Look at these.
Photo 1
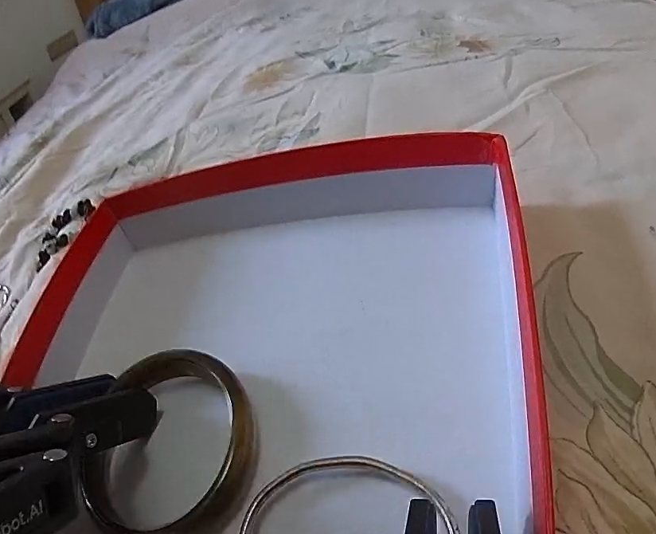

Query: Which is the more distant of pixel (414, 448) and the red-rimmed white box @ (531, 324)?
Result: pixel (414, 448)
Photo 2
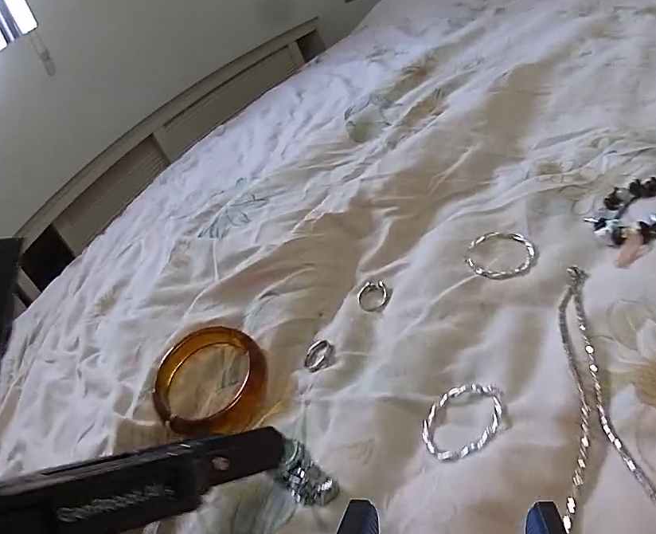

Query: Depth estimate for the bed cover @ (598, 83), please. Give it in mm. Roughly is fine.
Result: 419
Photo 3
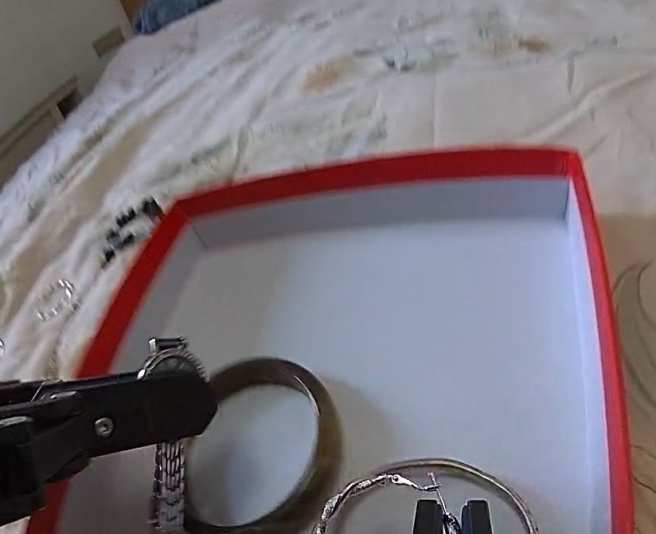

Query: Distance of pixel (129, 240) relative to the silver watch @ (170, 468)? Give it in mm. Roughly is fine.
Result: 237
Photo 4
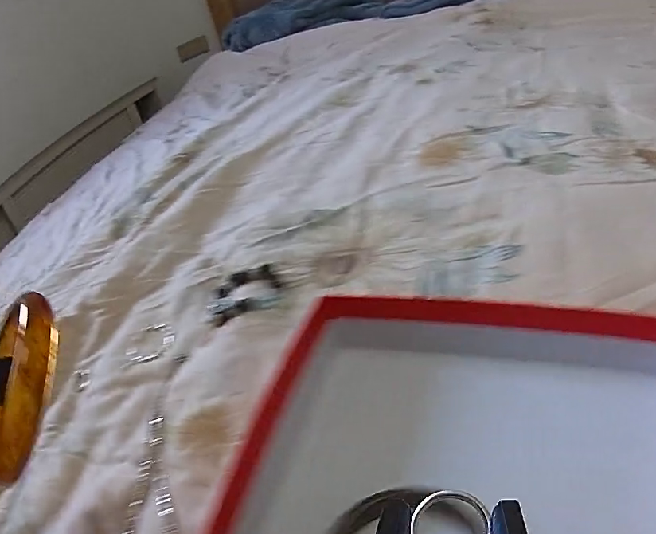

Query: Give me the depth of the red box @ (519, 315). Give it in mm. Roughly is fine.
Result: 222
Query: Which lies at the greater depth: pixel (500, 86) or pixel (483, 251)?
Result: pixel (500, 86)
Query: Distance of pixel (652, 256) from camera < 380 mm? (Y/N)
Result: Y.
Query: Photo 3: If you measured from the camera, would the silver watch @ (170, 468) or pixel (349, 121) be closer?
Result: silver watch @ (170, 468)
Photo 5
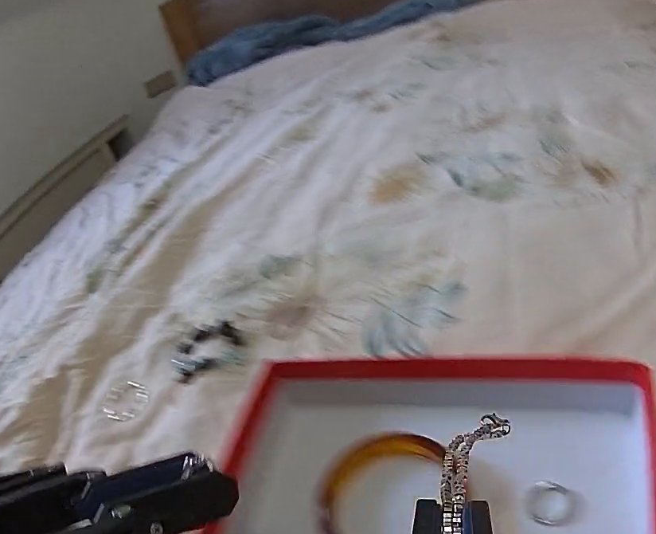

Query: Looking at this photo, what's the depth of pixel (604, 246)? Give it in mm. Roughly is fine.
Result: 303
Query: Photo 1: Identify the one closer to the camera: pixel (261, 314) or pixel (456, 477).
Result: pixel (456, 477)
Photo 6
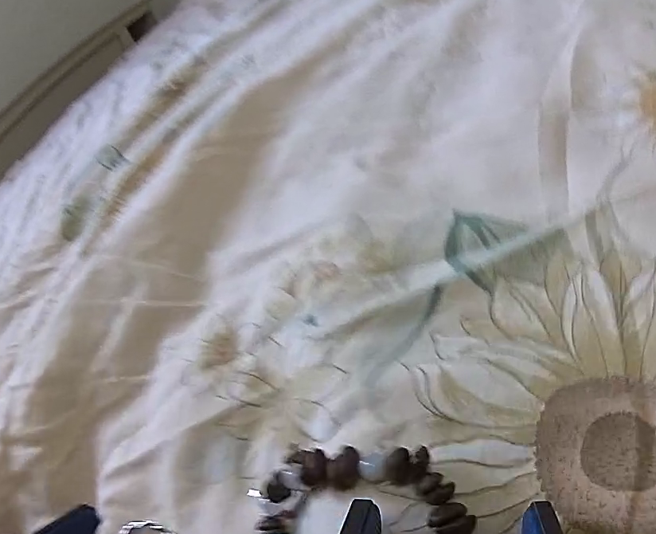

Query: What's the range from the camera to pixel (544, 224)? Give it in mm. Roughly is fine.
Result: 175
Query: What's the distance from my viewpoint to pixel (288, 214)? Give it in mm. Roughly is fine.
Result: 247
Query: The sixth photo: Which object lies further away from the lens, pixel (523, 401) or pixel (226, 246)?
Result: pixel (226, 246)
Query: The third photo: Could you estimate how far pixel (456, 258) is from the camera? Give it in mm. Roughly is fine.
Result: 213
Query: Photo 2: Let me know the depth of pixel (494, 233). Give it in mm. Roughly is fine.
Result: 294
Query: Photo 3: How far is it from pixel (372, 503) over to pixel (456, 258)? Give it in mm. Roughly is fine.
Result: 113
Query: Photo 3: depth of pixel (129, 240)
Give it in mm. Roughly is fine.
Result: 345
